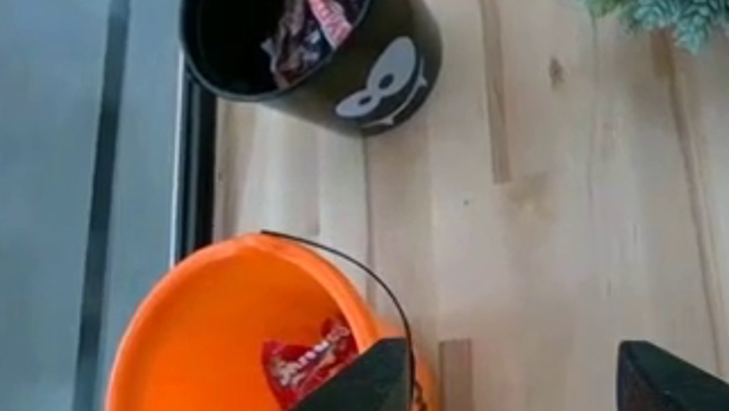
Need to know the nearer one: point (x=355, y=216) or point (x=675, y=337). point (x=675, y=337)
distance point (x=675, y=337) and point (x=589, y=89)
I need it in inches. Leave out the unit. 6.4
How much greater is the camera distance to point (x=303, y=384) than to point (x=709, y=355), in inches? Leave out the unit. 2.7
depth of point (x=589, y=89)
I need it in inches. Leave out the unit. 17.7
